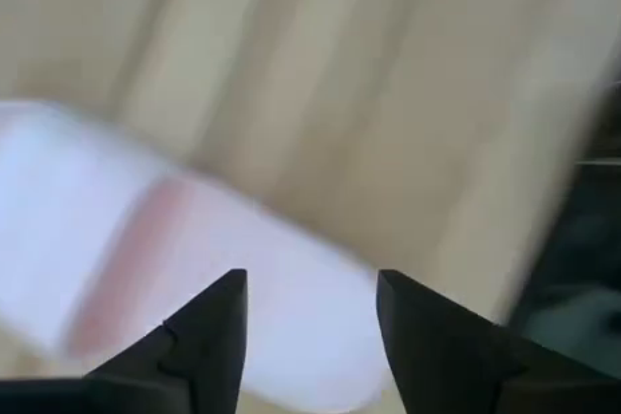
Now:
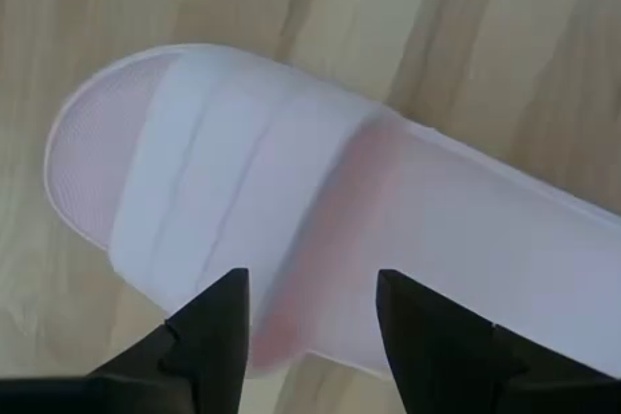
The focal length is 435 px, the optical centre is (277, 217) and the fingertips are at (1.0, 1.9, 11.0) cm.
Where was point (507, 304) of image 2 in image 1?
[265, 307]
